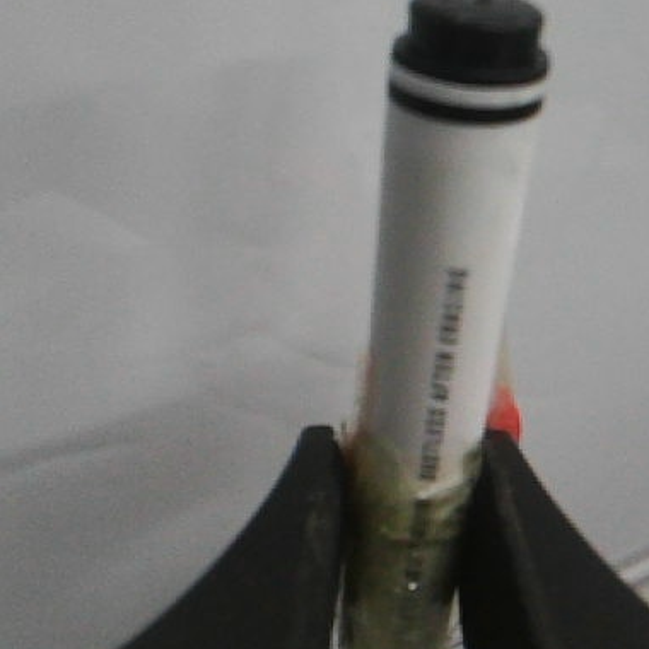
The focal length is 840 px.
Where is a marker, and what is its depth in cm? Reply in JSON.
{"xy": [451, 253], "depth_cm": 8.2}
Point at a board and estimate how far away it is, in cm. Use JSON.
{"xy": [86, 132], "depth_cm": 12.8}
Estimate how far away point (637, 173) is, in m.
0.19
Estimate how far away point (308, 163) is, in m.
0.15
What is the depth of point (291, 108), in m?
0.14
